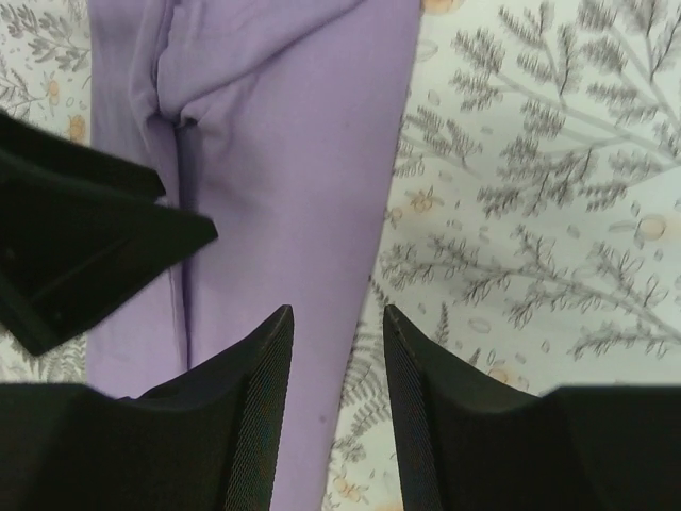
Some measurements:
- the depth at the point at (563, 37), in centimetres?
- 16.9 cm.
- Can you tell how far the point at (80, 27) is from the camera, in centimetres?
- Close to 29.1 cm.
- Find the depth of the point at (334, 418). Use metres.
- It's about 0.251 m away.
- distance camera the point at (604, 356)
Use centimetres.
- Somewhere near 18.2 cm.
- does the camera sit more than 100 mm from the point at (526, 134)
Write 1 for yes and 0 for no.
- 1
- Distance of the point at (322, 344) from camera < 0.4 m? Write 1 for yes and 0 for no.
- 1
